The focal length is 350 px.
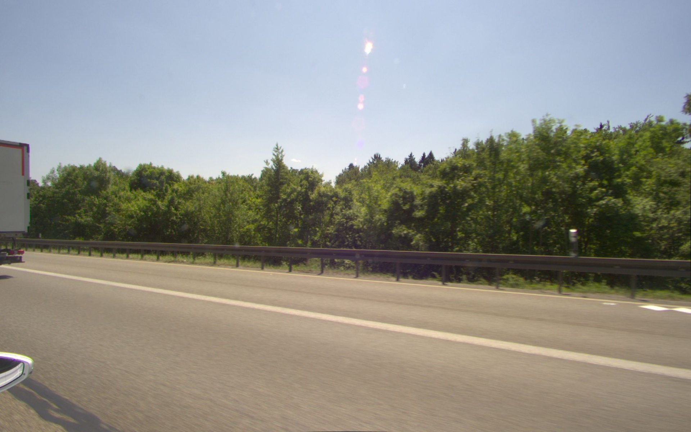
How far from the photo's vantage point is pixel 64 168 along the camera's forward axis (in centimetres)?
4146

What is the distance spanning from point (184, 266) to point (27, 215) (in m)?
4.74

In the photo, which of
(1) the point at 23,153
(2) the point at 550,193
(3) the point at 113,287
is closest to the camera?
(3) the point at 113,287

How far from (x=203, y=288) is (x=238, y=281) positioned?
1174mm

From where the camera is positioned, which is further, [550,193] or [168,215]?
[168,215]

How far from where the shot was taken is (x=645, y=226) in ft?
46.1

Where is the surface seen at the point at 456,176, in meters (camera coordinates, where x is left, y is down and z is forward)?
(-4.27, -1.70, 13.63)

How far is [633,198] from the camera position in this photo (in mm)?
16002

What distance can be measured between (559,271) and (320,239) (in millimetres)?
17443

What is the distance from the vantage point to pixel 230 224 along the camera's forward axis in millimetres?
22576

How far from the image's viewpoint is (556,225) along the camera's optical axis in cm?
1751

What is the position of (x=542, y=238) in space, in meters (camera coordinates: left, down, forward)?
(-7.71, 0.59, 13.90)

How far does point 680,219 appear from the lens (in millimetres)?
12905

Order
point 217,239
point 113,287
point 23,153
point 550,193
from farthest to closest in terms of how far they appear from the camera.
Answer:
point 217,239
point 550,193
point 23,153
point 113,287

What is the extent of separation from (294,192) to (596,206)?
16150 mm

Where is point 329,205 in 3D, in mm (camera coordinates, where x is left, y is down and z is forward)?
(980, -966, 21281)

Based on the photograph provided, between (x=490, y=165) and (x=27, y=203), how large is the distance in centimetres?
1550

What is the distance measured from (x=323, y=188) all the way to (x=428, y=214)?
32.3ft

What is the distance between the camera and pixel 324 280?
9.63 metres

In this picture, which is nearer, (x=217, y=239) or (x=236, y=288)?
(x=236, y=288)

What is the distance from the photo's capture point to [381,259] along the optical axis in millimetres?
9975

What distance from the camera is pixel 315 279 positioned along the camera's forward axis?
381 inches

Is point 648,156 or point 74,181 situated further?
point 74,181
